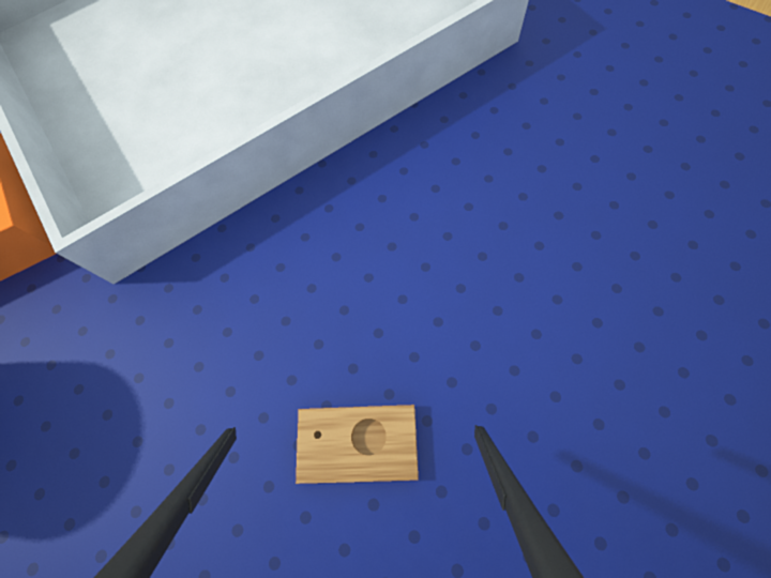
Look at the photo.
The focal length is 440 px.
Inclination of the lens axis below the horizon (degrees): 70
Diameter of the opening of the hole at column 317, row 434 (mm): 5
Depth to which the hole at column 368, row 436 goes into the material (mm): 6
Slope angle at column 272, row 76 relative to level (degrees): 0
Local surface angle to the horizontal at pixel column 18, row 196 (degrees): 90
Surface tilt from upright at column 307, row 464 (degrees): 90
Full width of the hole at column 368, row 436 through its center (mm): 20
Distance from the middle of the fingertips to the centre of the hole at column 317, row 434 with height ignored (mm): 35
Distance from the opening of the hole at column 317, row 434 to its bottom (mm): 5
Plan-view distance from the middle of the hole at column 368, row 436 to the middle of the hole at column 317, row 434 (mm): 30
